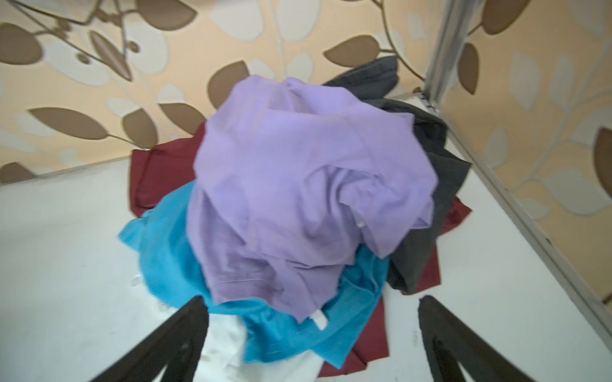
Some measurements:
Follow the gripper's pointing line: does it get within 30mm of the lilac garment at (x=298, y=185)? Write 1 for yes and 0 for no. 1
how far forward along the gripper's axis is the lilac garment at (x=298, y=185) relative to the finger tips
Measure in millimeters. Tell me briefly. Approximately 96mm.
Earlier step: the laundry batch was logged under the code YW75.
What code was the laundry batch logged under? The laundry batch was logged under the code YW75.
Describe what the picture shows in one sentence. A heap of crumpled fabric items in lilac, blue, dark red, dark grey and white lies on a white surface in front of leaf-patterned panels, with two dark gripper fingers at the bottom edge.
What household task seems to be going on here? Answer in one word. Laundry
